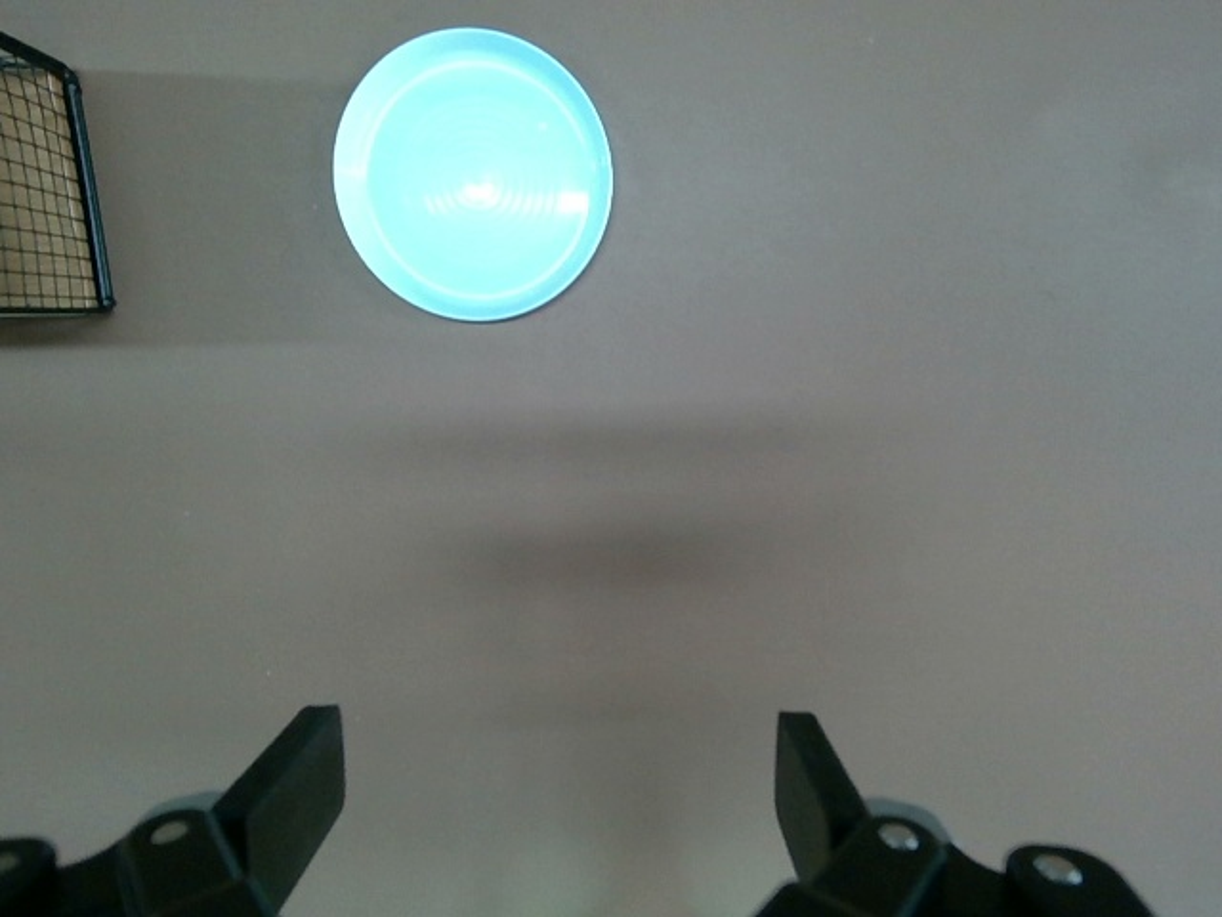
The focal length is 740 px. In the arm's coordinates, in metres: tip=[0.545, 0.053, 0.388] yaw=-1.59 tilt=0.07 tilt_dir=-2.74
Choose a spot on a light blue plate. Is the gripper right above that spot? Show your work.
Light blue plate: at (472, 153)
Spot straight below the gripper: (580, 447)
Offset right in the image ≈ -0.070 m
Offset up in the image ≈ 0.206 m
Image right, in the arm's axes = (cos(yaw), sin(yaw)) = (cos(-1.59), sin(-1.59)) = (-0.019, -1.000)
Image up, in the arm's axes = (-sin(yaw), cos(yaw)) = (1.000, -0.019)
Move = offset right × image right + offset up × image up = -0.070 × (-0.019, -1.000) + 0.206 × (1.000, -0.019) = (0.207, 0.066) m
Goal = tip + move = (0.545, 0.053) + (0.207, 0.066) = (0.752, 0.119) m
Distance to move = √(0.207² + 0.066²) = 0.217 m
Lined up (within 0.02 m)? 0.217 ≥ 0.02, so no
